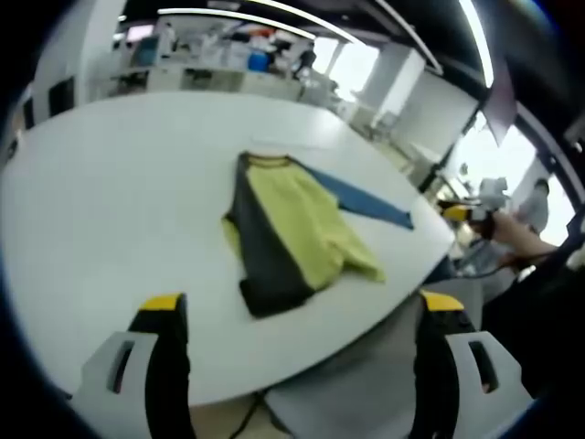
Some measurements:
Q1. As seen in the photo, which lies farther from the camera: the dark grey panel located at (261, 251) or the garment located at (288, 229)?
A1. the garment

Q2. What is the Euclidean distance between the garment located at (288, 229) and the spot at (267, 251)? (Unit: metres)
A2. roughly 0.079 metres

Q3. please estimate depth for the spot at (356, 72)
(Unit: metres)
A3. roughly 4.002 metres

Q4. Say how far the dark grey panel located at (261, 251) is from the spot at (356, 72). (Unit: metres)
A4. roughly 5.541 metres

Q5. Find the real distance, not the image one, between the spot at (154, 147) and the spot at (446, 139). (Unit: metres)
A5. roughly 4.978 metres

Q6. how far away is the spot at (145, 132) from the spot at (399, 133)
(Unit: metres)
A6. roughly 5.081 metres

